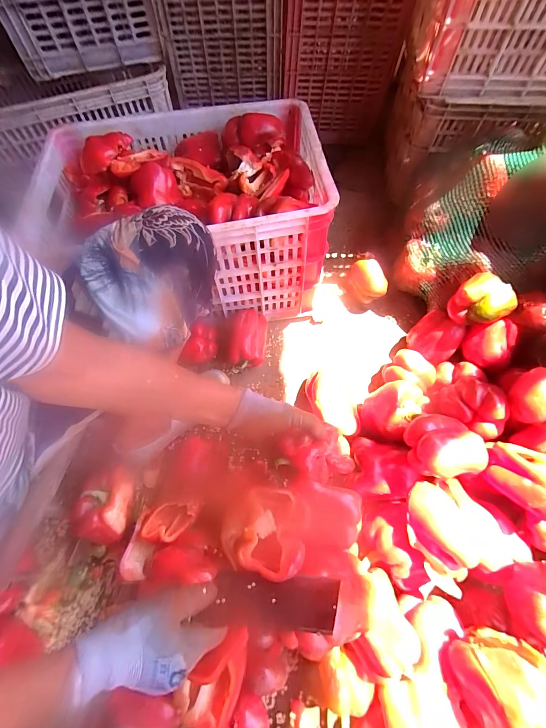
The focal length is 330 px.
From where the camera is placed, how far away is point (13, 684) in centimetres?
29.5

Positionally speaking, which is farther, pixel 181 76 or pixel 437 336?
pixel 181 76

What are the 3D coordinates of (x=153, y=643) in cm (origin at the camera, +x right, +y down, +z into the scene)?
(-11.4, 25.9, 33.5)

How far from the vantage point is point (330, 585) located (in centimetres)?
39.7

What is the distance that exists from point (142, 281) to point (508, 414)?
22.60 inches

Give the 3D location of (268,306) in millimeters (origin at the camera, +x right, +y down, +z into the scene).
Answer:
(-11, -135, 720)

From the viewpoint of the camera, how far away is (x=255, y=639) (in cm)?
47.0

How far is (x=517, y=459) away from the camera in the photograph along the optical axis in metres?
0.486

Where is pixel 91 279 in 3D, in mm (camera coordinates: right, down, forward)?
(-203, -97, 351)

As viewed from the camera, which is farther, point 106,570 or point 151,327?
point 106,570

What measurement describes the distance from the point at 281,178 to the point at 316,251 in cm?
15.5

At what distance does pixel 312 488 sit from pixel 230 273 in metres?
0.375

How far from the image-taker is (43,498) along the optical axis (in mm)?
459

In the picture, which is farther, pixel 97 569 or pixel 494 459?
pixel 97 569

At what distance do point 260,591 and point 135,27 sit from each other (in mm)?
1022

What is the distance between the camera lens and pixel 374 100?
0.883 metres

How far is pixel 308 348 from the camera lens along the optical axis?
73.1 cm

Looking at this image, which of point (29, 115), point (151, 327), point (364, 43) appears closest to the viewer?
point (151, 327)

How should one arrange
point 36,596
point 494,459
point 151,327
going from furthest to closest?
point 36,596, point 494,459, point 151,327

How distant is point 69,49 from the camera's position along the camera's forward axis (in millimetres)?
608

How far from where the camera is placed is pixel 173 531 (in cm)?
52.3

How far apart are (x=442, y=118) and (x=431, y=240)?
11.15 inches

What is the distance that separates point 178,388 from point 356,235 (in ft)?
2.217
